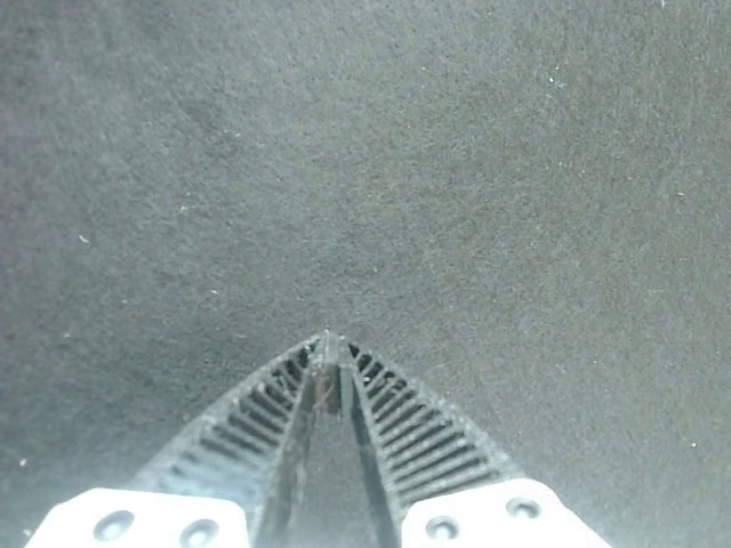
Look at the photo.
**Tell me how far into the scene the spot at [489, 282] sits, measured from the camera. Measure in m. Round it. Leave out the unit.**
0.17

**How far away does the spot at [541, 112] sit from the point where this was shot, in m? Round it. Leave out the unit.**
0.19

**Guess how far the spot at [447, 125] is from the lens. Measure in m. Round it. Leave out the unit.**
0.18

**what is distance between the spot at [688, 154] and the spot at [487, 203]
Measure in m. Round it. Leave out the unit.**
0.09

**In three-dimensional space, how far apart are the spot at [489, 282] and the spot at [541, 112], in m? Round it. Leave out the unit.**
0.07

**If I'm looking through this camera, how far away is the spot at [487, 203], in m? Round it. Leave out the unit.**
0.18

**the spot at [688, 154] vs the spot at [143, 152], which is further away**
spot at [688, 154]

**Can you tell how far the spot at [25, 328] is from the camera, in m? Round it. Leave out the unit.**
0.13

